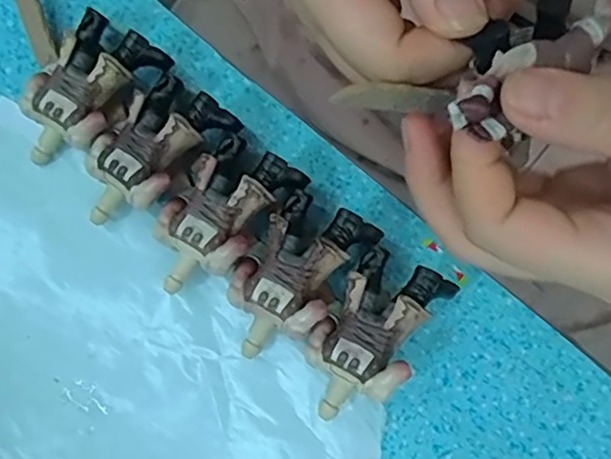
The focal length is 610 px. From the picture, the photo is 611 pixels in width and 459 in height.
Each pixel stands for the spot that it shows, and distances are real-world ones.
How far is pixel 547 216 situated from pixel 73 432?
173mm

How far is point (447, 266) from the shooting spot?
0.760ft

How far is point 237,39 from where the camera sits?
1.345ft

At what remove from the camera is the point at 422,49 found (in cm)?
18.2

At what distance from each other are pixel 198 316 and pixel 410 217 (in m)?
0.088

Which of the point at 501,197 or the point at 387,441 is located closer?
the point at 501,197

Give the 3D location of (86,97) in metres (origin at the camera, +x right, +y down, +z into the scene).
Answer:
(-0.080, -0.048, 0.224)

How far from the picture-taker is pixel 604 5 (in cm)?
17.5

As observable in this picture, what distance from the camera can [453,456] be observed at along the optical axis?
0.706 ft

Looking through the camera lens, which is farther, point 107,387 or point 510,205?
point 107,387

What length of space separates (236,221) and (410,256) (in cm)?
6.8

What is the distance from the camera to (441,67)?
0.608 ft

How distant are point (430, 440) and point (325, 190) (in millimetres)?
99

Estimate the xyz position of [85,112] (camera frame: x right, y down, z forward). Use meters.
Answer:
(-0.080, -0.043, 0.224)

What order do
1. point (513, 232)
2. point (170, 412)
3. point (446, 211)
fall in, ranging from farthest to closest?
point (170, 412) → point (446, 211) → point (513, 232)

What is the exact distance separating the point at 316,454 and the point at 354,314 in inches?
2.03

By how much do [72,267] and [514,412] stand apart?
16.8 cm

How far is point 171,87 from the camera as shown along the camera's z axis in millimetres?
226

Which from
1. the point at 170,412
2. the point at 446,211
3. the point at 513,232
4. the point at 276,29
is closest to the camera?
the point at 513,232

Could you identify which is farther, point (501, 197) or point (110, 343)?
point (110, 343)

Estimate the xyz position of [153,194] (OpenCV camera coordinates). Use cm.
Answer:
(-5.3, -1.2, 21.4)

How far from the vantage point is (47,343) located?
8.67 inches

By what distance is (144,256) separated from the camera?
0.227m
